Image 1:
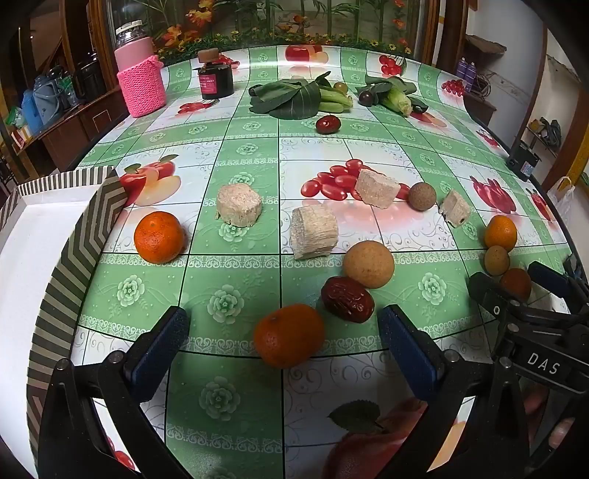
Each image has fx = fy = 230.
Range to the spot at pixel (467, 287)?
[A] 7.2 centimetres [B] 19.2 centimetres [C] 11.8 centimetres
[C] 11.8 centimetres
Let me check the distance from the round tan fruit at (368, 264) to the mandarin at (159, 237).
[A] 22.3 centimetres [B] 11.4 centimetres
[B] 11.4 centimetres
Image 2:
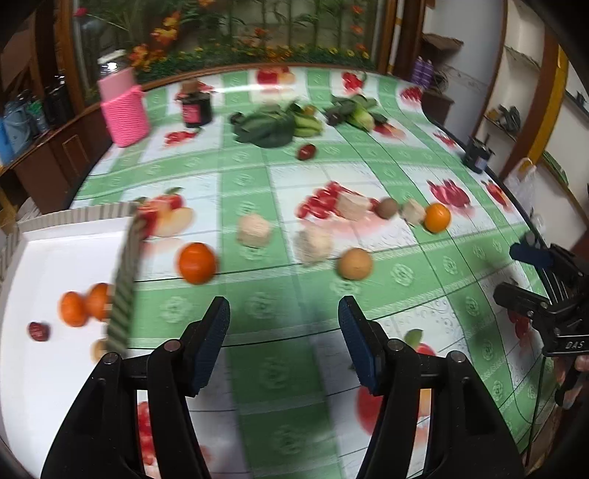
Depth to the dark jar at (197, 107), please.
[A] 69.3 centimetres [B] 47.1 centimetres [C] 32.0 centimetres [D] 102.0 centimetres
[C] 32.0 centimetres
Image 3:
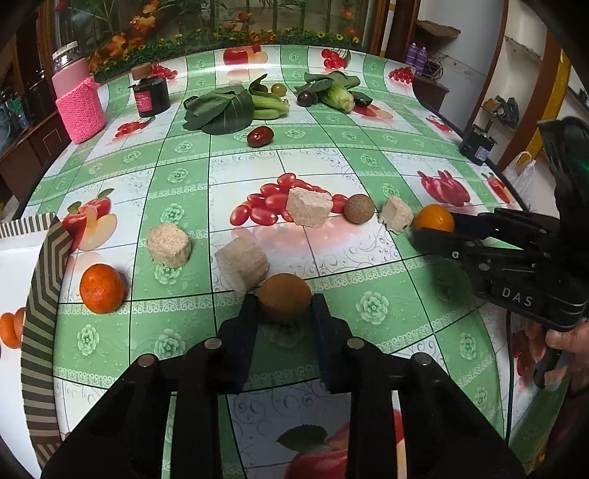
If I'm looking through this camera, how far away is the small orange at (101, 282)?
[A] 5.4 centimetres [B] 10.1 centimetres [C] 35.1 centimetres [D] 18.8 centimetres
[B] 10.1 centimetres
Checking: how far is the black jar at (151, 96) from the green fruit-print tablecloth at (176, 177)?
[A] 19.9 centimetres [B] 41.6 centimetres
[A] 19.9 centimetres
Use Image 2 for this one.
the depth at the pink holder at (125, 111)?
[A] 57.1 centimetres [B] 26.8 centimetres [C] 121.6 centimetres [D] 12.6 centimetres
[B] 26.8 centimetres
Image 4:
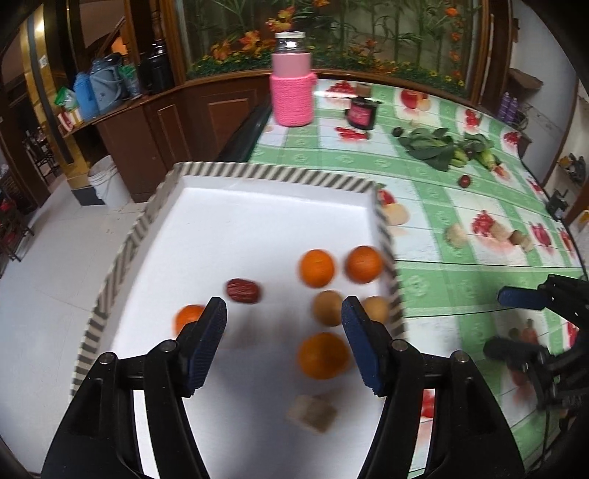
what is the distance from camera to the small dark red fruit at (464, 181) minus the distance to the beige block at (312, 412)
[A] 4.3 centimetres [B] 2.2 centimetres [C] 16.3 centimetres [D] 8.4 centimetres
[C] 16.3 centimetres
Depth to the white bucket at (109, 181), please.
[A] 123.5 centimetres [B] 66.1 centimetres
[A] 123.5 centimetres
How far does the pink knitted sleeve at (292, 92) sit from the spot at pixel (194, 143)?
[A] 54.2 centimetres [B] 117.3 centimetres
[B] 117.3 centimetres
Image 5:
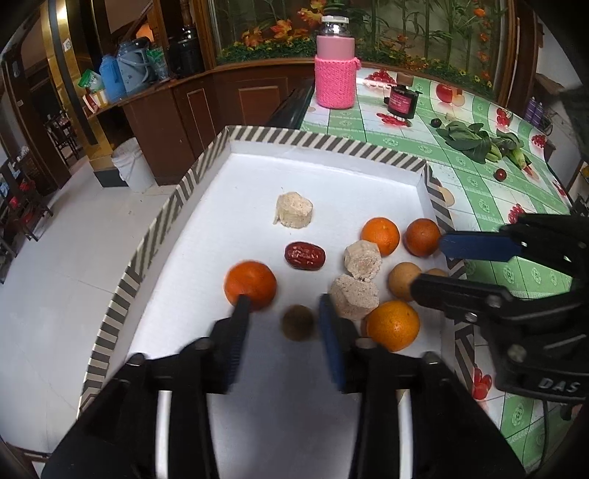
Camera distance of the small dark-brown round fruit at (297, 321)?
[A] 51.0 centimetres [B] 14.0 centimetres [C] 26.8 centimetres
[B] 14.0 centimetres
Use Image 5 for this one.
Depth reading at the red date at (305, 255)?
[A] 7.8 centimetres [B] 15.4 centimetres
[B] 15.4 centimetres
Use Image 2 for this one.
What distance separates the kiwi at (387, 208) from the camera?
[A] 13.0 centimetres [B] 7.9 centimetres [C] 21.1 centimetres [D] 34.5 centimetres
[C] 21.1 centimetres
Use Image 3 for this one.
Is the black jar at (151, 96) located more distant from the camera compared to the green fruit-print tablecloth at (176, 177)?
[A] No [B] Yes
[B] Yes
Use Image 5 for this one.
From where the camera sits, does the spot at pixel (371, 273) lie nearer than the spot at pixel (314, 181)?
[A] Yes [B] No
[A] Yes
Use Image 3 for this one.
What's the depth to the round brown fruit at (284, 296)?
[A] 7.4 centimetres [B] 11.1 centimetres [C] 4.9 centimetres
[B] 11.1 centimetres
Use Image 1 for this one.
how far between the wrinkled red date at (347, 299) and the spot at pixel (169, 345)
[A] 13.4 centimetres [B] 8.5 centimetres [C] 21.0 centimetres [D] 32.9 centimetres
[B] 8.5 centimetres
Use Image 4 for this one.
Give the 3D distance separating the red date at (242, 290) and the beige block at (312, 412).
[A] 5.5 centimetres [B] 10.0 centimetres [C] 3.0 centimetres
[B] 10.0 centimetres
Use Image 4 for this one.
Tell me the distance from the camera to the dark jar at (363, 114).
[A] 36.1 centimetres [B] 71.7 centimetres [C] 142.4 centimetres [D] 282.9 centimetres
[A] 36.1 centimetres
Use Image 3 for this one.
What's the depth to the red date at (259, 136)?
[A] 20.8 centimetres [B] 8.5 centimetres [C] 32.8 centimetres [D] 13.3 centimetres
[A] 20.8 centimetres
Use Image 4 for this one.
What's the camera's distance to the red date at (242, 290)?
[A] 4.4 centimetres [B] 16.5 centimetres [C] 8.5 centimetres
[B] 16.5 centimetres
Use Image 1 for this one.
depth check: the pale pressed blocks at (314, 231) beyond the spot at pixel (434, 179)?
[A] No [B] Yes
[A] No
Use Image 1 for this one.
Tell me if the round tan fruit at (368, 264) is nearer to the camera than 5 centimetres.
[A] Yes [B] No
[B] No
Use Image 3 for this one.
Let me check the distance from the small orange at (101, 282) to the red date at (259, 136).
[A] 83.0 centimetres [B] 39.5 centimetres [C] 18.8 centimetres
[C] 18.8 centimetres
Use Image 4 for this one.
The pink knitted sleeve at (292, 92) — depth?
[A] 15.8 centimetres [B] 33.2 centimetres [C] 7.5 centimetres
[B] 33.2 centimetres
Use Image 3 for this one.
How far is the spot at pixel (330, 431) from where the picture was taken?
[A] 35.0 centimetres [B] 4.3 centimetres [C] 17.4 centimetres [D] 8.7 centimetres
[D] 8.7 centimetres
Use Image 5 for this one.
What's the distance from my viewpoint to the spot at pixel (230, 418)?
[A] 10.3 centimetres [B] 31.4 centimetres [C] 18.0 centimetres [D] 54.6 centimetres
[A] 10.3 centimetres
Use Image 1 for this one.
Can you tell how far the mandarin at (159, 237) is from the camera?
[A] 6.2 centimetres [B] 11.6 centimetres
[B] 11.6 centimetres
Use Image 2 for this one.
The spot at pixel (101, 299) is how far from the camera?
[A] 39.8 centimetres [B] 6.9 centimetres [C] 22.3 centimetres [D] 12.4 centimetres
[D] 12.4 centimetres
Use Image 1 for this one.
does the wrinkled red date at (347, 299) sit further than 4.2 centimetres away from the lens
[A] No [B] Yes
[B] Yes
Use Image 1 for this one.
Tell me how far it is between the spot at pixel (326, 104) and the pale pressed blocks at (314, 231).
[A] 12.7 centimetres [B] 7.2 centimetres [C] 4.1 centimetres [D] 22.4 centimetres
[D] 22.4 centimetres
